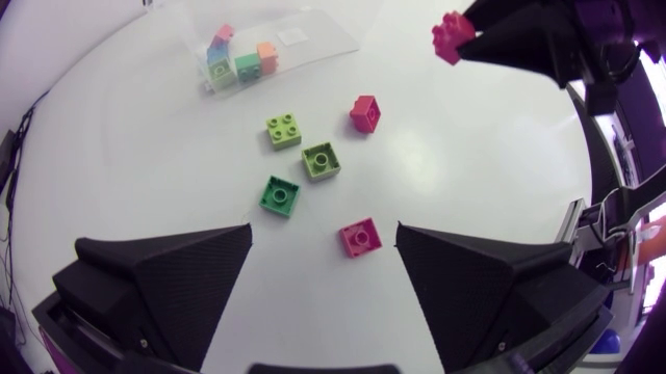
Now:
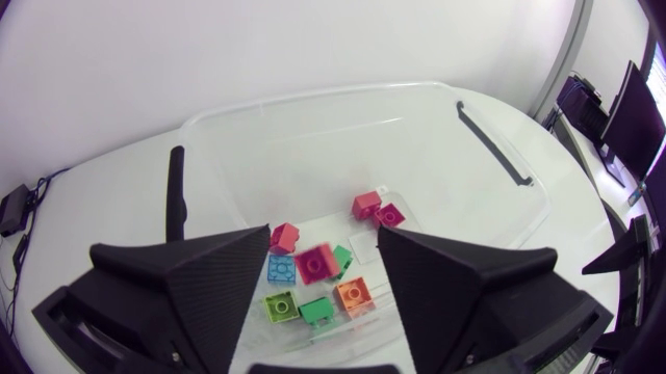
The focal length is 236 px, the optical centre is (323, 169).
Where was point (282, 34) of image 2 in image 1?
out of view
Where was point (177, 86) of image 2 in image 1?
out of view
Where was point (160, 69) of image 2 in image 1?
out of view
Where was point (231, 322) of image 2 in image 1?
on the gripper
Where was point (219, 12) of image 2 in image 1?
out of view
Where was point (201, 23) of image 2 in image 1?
out of view
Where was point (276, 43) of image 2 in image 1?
out of view
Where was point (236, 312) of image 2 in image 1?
on the gripper
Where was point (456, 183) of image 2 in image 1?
out of view
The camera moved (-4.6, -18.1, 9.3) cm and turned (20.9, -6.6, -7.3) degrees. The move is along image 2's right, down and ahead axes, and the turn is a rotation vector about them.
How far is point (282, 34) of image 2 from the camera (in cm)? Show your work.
Same point in image 1: out of view, so can't triangulate
Estimated depth ≈ 38.3 cm
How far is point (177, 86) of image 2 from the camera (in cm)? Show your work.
Same point in image 1: out of view, so can't triangulate
Estimated depth ≈ 36.9 cm
